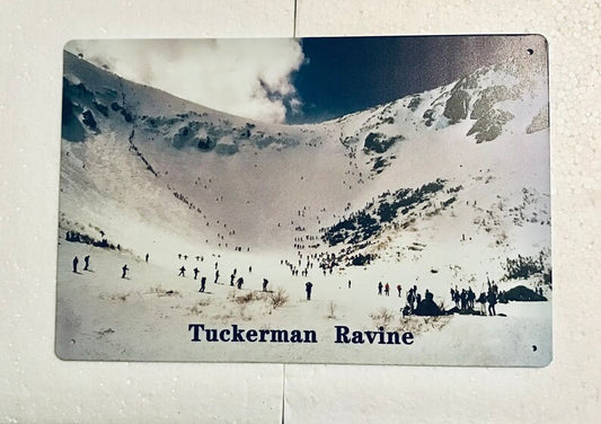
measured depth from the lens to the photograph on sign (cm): 52.2
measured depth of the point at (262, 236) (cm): 52.1
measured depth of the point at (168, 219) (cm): 52.4
